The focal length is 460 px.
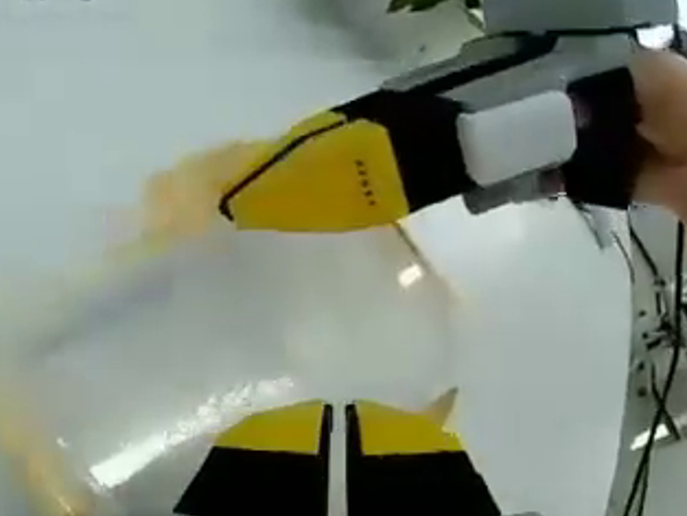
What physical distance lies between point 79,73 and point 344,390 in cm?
23.8

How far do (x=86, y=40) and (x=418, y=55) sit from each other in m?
0.384

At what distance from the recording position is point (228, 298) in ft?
0.746

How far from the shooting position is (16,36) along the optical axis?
204 mm

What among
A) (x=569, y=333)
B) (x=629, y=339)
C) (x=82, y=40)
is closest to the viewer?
(x=82, y=40)

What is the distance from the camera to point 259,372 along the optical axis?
0.216 m

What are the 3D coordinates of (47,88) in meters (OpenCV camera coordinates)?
(-0.166, -0.088, 0.207)

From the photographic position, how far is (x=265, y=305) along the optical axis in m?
0.239

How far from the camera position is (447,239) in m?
0.393

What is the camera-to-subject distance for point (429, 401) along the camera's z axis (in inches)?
10.96

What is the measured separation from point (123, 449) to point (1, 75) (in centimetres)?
20.2

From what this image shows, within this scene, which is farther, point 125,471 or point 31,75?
point 31,75

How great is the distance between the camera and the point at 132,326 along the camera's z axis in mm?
186

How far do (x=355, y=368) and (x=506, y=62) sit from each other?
7.04 inches

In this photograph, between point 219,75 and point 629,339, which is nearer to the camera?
point 219,75

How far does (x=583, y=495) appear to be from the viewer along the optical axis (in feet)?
1.059

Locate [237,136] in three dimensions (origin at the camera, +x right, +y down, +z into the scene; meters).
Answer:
(-0.070, -0.079, 0.292)
